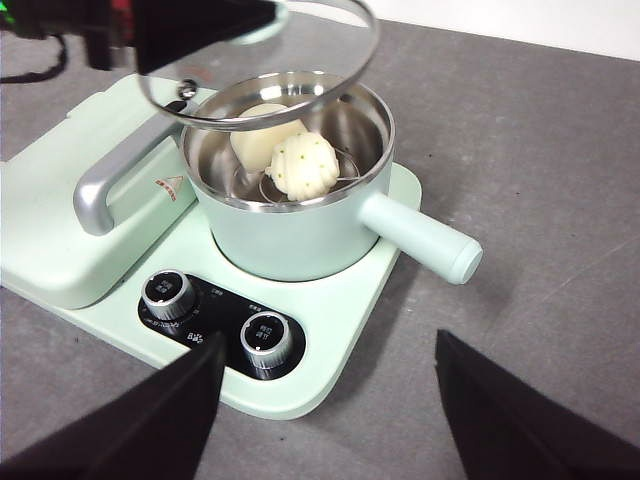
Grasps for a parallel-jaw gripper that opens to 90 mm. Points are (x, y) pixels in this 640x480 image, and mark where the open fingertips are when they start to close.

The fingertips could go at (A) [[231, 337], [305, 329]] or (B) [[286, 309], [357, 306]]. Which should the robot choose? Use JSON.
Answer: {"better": "A", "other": "misses"}

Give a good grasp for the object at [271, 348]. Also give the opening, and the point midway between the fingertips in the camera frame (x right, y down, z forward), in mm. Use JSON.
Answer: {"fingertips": [[231, 343], [305, 345]], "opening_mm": 52, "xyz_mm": [-41, 73, 311]}

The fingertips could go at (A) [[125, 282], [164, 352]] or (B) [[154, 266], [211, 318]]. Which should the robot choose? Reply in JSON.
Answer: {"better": "B", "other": "slips"}

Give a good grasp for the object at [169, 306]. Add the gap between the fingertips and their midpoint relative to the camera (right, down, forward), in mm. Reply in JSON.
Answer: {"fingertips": [[143, 277], [200, 322]], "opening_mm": 65, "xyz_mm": [-117, 46, 337]}

